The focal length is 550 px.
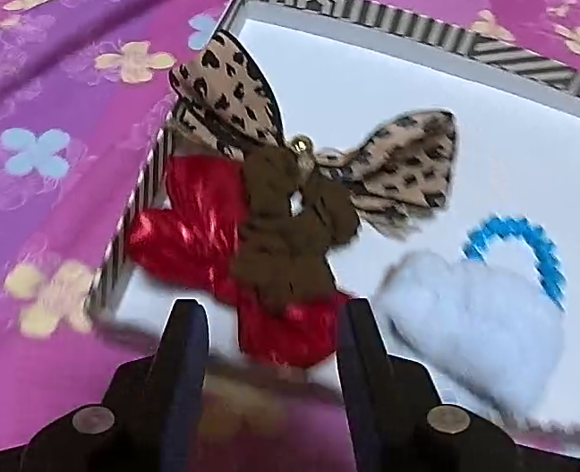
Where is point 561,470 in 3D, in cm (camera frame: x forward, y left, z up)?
(7.4, -4.2, -3.8)

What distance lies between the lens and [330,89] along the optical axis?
0.311m

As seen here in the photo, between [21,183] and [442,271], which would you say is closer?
[442,271]

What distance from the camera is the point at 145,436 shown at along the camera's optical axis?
80 mm

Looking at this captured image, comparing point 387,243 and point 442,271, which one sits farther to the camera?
point 387,243

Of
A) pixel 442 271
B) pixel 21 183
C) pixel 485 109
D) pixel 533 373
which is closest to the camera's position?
pixel 533 373

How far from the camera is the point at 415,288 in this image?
0.704 ft

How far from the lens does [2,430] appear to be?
191mm

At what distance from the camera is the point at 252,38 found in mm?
323

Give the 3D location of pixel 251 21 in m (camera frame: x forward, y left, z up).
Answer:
(0.331, 0.025, 0.136)

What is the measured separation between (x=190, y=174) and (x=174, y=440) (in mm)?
161

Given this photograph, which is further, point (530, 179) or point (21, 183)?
point (530, 179)

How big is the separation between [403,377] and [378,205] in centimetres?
17.4

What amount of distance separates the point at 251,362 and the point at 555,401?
0.147 m

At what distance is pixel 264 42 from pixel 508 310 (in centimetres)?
21.6

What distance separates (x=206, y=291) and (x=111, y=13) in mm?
191

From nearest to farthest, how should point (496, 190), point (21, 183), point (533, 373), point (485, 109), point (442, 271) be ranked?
point (533, 373) → point (442, 271) → point (21, 183) → point (496, 190) → point (485, 109)

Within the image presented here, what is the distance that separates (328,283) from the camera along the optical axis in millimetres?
220

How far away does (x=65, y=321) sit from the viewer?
220 millimetres

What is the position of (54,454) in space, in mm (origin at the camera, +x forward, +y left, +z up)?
(71, 34, -33)

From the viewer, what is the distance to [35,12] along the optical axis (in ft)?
0.939

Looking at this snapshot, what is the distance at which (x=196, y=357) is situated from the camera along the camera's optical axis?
0.111m

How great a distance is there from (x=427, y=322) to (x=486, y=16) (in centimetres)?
28.3
